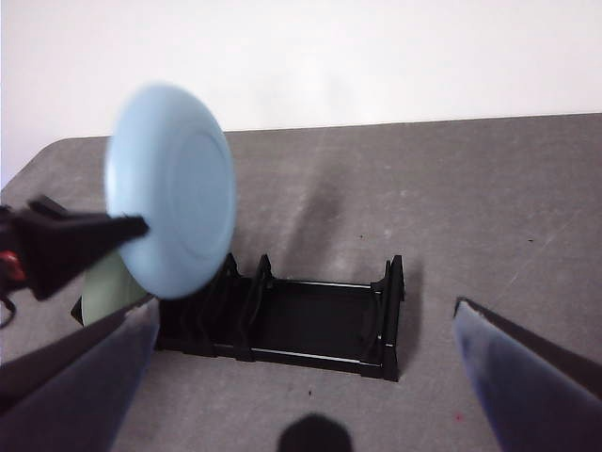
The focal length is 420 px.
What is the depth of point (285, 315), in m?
0.55
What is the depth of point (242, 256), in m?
0.65
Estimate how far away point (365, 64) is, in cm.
75.2
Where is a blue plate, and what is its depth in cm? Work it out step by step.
Location: (167, 167)
Endpoints: (158, 85), (183, 296)
Size in pixels = sqrt((183 - 158)**2 + (296 - 85)**2) = 212 px
Real size ~ 19.7 cm
Distance from the camera = focal length * real size / size in pixels = 420 * 19.7 / 212 = 39.0 cm
